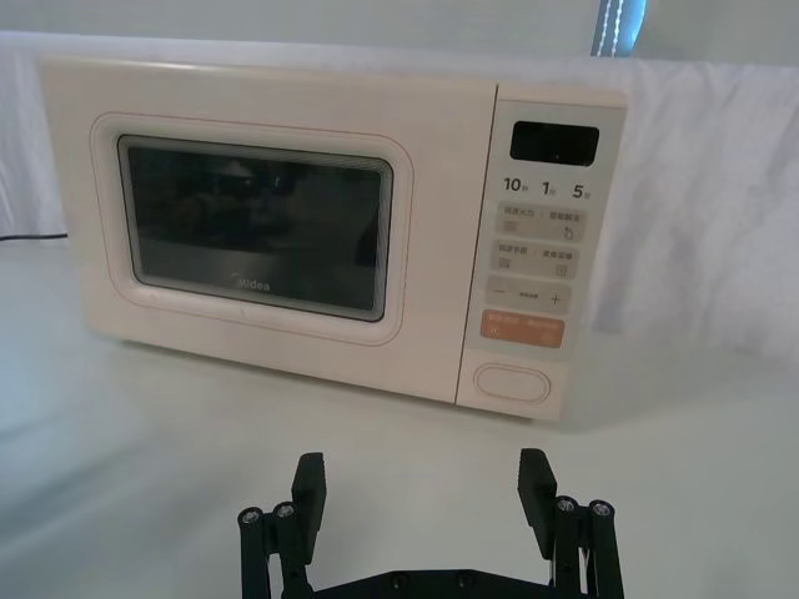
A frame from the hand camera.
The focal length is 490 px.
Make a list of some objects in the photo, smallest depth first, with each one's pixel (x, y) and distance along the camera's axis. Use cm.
1. white microwave oven: [436, 238]; 35.0 cm
2. white cloth: [700, 235]; 59.0 cm

